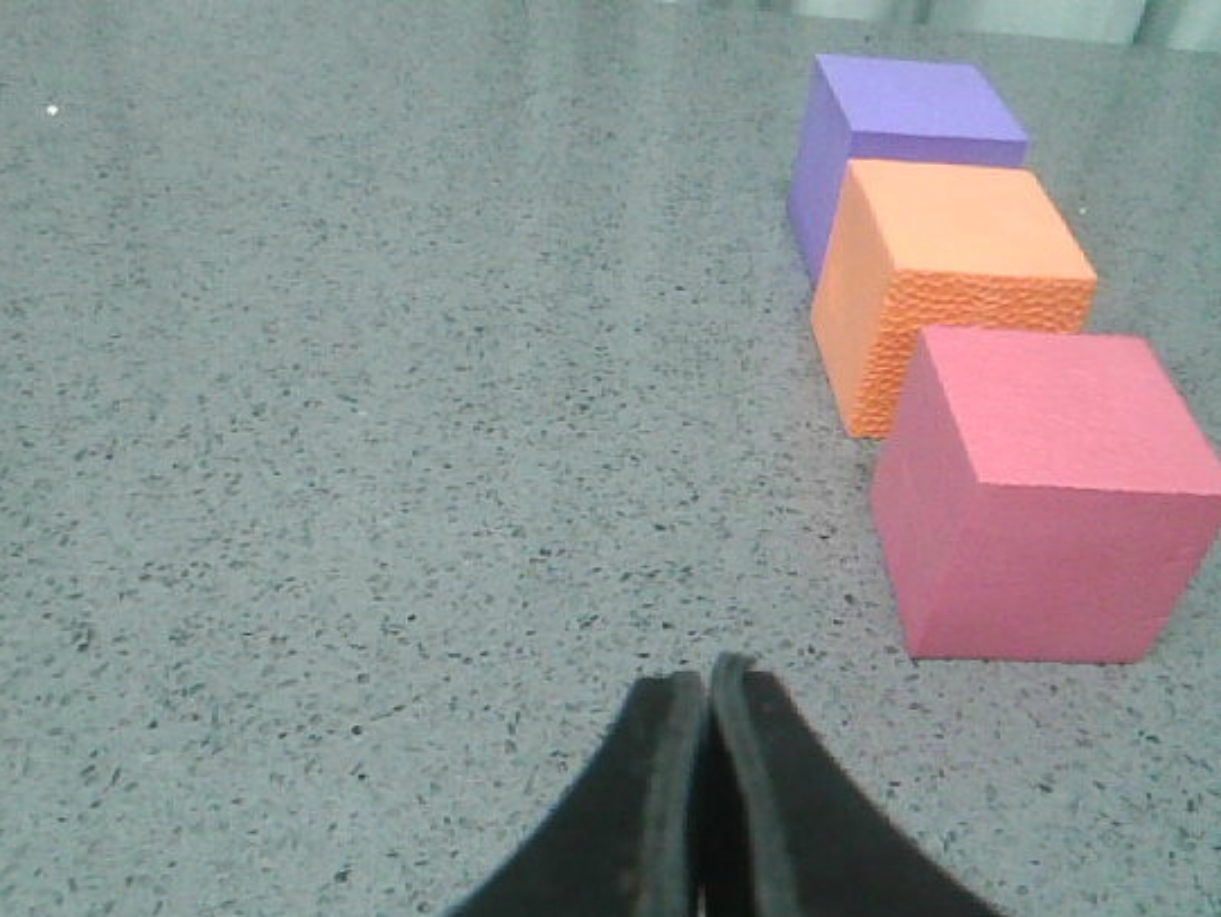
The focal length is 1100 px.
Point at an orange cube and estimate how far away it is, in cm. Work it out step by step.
Location: (967, 246)
Endpoints: (813, 328), (1049, 201)
Size in the image = √((1049 − 813)² + (328 − 201)²) = 268 px
True size ≈ 8.1 cm
Depth = focal length × true size ÷ size in the image = 1100 × 8.1 ÷ 268 = 33.2 cm
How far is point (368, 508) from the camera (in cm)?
28.6
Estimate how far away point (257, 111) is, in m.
0.440
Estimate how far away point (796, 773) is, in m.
0.092
